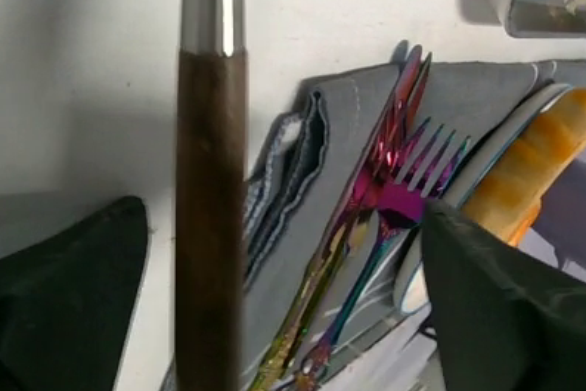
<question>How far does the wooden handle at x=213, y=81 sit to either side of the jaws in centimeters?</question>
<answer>0.8 centimetres left</answer>
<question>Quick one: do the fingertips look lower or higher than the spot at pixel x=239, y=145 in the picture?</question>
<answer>lower</answer>
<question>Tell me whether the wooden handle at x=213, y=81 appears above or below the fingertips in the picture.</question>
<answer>above</answer>
